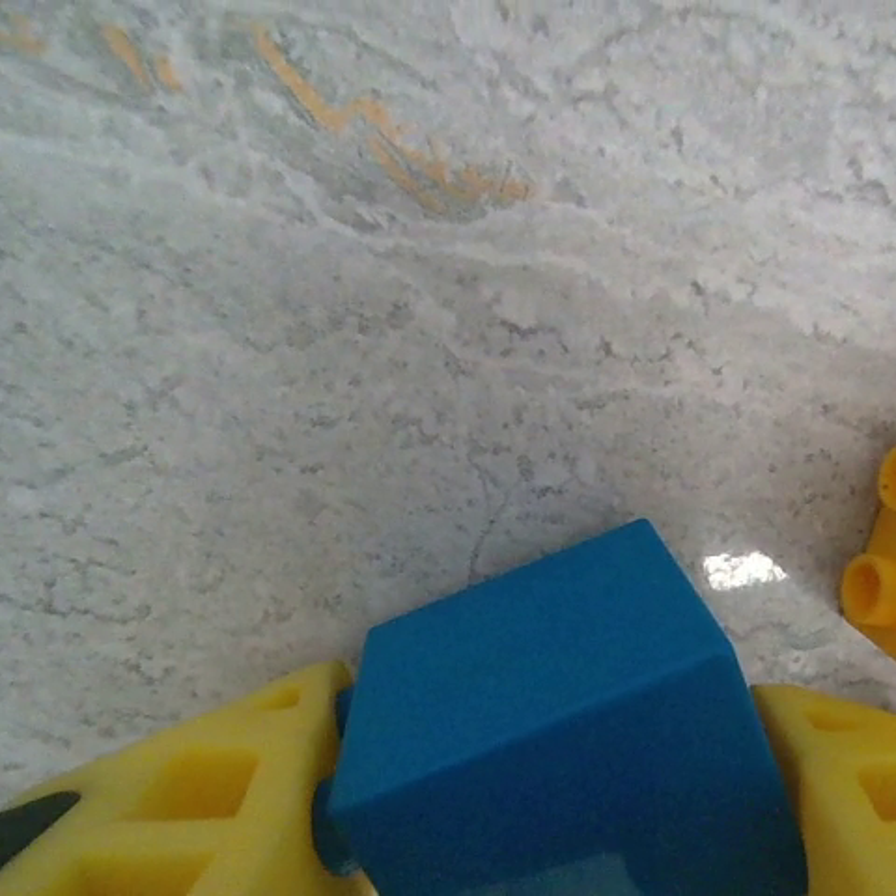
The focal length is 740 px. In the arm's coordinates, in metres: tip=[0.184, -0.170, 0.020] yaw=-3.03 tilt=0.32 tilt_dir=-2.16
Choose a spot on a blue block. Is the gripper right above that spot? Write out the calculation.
Blue block: at (551, 719)
Going straight down, the gripper lands at: (564, 724)
Gap right in the picture: about -0.006 m
Gap up in the picture: about 0.017 m
Picture right, in the arm's axes = (cos(yaw), sin(yaw)) = (cos(-3.03), sin(-3.03)) = (-0.994, -0.111)
Picture up, in the arm's axes = (-sin(yaw), cos(yaw)) = (0.111, -0.994)
Move = gap right * picture right + gap up * picture up = -0.006 * (-0.994, -0.111) + 0.017 * (0.111, -0.994) = (0.008, -0.016) m
Target = tip + move = (0.184, -0.170) + (0.008, -0.016) = (0.192, -0.186) m
Length of the move = sqrt(0.008^2 + (-0.016)^2) = 0.018 m
Lined up (within 0.02 m)? 0.018 < 0.02, so yes
